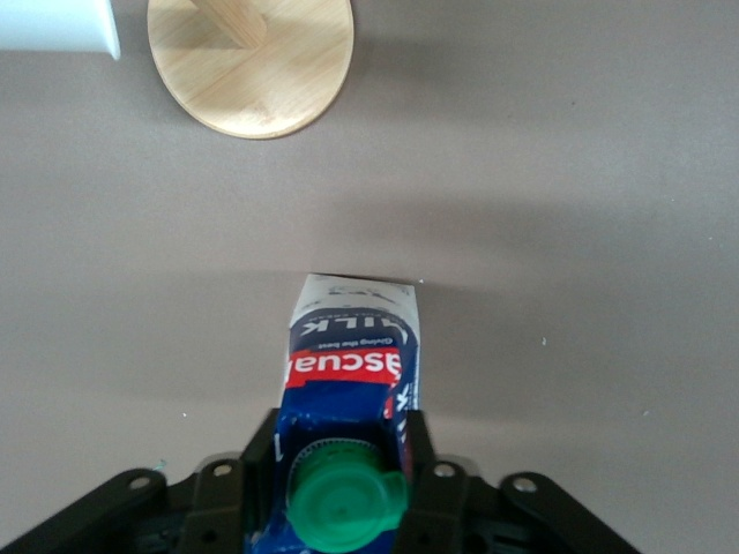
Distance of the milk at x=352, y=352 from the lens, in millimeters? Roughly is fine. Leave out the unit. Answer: 156
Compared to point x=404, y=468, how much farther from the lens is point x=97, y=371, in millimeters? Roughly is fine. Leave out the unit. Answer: 199
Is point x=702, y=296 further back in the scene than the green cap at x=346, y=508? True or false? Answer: True.
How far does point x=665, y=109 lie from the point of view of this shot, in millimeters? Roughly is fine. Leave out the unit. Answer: 286
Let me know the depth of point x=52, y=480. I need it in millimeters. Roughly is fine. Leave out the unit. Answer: 358
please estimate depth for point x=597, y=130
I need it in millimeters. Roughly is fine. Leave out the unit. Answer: 290
